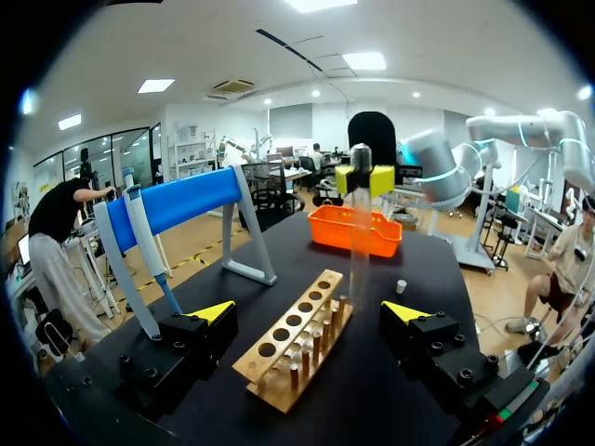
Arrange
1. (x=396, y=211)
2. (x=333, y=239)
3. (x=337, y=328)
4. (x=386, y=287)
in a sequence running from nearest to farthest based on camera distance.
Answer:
(x=337, y=328) < (x=386, y=287) < (x=333, y=239) < (x=396, y=211)

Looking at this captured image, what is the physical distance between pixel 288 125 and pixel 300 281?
5.978m

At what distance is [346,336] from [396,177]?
27.4 centimetres

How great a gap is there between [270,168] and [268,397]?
207.3cm

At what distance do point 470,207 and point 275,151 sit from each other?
178.82 inches

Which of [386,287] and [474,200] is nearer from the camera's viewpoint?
[386,287]

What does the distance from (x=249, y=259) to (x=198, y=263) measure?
5.483ft

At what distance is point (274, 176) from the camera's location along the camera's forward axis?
6.637 feet

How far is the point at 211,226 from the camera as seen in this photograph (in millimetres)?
2792

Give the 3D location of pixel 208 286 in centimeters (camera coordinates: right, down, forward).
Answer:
(-24.0, 13.1, 42.7)

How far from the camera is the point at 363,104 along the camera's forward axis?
4182mm

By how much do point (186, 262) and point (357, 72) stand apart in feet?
13.376

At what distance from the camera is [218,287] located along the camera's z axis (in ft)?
1.411

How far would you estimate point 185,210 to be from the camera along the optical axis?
0.268 m

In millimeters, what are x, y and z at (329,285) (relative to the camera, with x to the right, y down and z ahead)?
(38, 90, 327)

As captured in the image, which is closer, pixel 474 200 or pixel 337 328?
pixel 337 328

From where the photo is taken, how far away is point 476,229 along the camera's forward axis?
1765 mm

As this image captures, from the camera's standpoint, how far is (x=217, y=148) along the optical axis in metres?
4.385

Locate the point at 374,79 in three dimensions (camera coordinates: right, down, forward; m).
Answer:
(1.262, -2.905, 2.737)

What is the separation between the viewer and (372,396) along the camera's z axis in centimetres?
20.1

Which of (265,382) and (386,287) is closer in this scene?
(265,382)

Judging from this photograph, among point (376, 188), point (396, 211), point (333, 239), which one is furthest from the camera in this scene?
point (396, 211)

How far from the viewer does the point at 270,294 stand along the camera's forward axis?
419 mm
